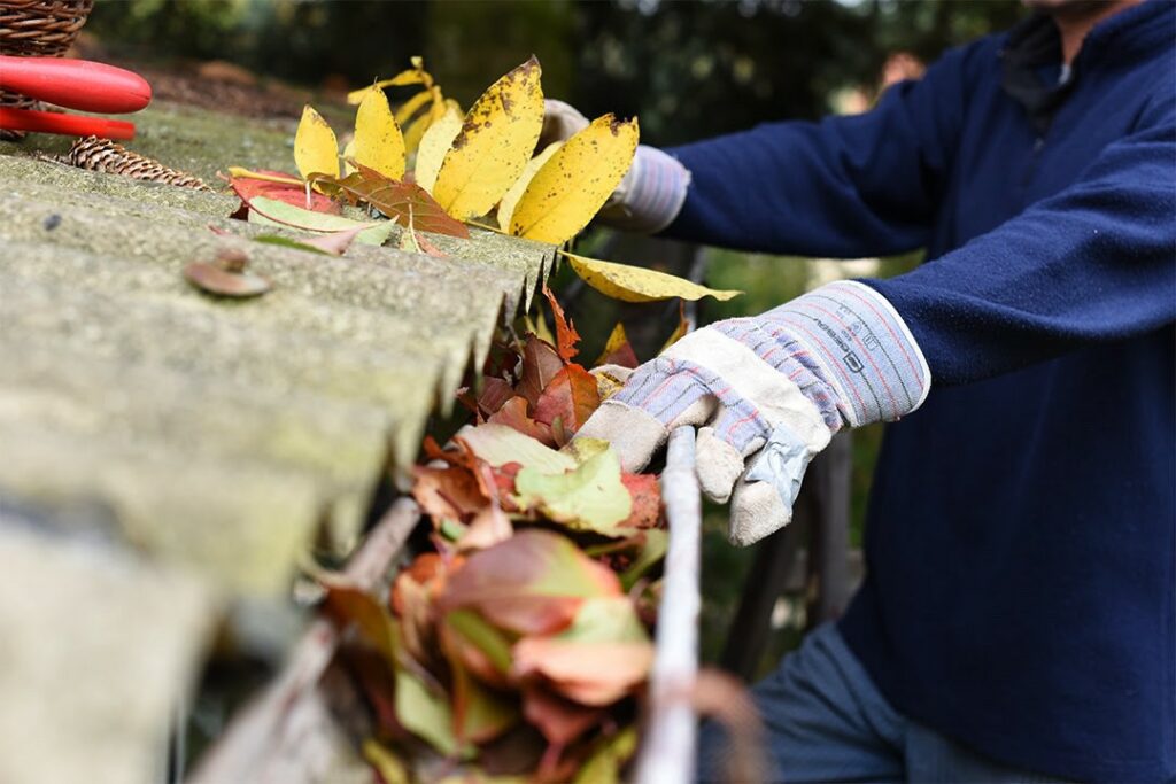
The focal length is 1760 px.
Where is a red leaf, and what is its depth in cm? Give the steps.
Location: (528, 583)
Edge pixels: (446, 590), (616, 576)
Size in pixels = sqrt((616 - 446)^2 + (590 - 576)^2) = 171 px
Real size: about 9.2 cm
Depth = focal length * real size / size in pixels = 1760 * 9.2 / 171 = 94.7 cm
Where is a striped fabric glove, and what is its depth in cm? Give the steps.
Location: (771, 397)
Edge pixels: (619, 453), (912, 338)
Size in pixels = sqrt((912 - 619)^2 + (453 - 338)^2) = 315 px
Real size: about 22.0 cm
Depth = focal length * real size / size in pixels = 1760 * 22.0 / 315 = 122.9 cm
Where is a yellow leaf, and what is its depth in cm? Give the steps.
Location: (637, 281)
Edge pixels: (572, 266), (741, 293)
Size in pixels = sqrt((741 - 572)^2 + (293 - 266)^2) = 171 px
Real size: about 12.7 cm
Depth = focal length * real size / size in pixels = 1760 * 12.7 / 171 = 130.7 cm
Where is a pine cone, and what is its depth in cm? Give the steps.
Location: (125, 163)
Edge pixels: (69, 148), (210, 188)
Size in pixels = sqrt((210 - 69)^2 + (188 - 148)^2) = 147 px
Real size: about 11.5 cm
Depth = focal length * real size / size in pixels = 1760 * 11.5 / 147 = 137.7 cm
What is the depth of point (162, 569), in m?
0.824
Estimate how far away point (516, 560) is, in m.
0.962
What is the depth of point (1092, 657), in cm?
176.7
